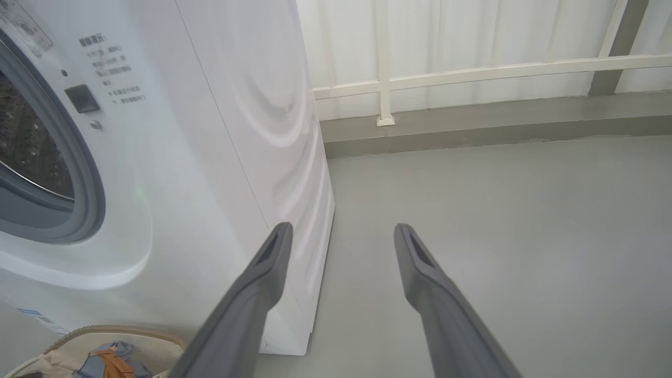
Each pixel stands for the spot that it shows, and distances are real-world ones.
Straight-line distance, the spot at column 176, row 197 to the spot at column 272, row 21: 301 millimetres.
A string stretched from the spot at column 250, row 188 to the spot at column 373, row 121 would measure 975 millimetres.
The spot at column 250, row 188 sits 292 millimetres from the camera.
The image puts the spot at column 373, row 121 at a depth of 1154 millimetres.
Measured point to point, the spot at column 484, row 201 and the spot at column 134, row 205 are 786 millimetres apart.
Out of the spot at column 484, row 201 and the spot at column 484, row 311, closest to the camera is the spot at column 484, row 311.
